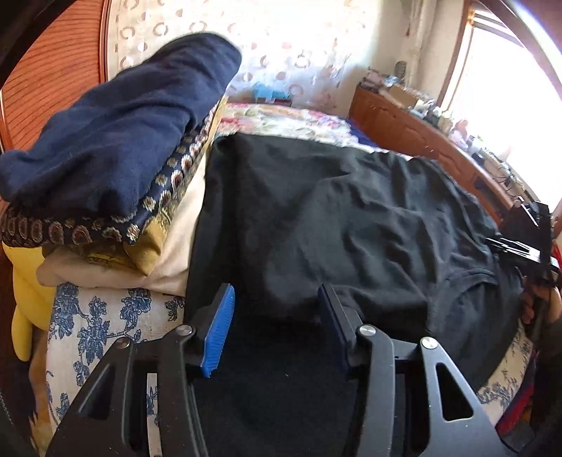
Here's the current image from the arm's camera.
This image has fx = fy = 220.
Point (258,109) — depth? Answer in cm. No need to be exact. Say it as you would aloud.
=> One hundred four centimetres
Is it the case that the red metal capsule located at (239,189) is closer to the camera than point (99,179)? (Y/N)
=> Not visible
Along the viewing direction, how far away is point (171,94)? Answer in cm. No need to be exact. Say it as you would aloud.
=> Twelve centimetres
